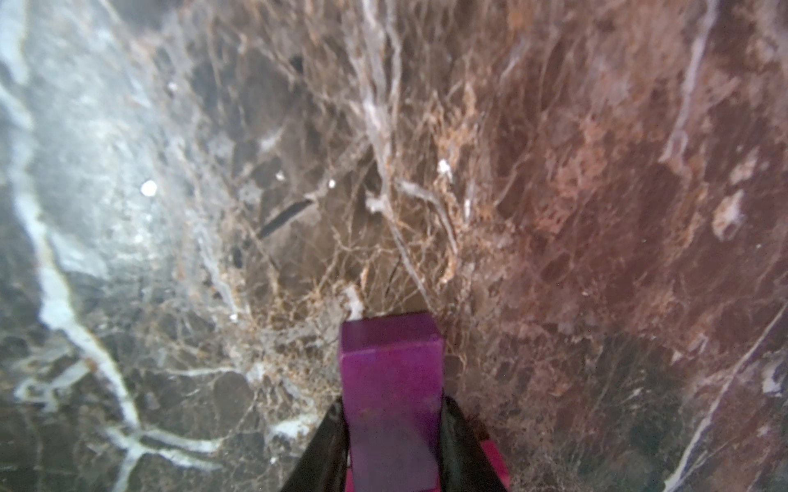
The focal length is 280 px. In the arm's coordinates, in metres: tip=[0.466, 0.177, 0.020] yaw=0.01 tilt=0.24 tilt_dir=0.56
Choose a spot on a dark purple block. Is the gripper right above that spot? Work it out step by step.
Dark purple block: at (390, 349)
Spot straight below the gripper: (392, 410)
Gap right in the image ≈ -0.003 m
Gap up in the image ≈ 0.031 m
Image right, in the arm's axes = (cos(yaw), sin(yaw)) = (cos(0.01), sin(0.01)) = (1.000, 0.010)
Image up, in the arm's axes = (-sin(yaw), cos(yaw)) = (-0.010, 1.000)
Move = gap right × image right + gap up × image up = -0.003 × (1.000, 0.010) + 0.031 × (-0.010, 1.000) = (-0.003, 0.031) m
Target = tip + move = (0.466, 0.177) + (-0.003, 0.031) = (0.463, 0.208) m
Distance to move = √((-0.003)² + 0.031²) = 0.031 m
Lined up (within 0.02 m)? 0.031 ≥ 0.02, so no
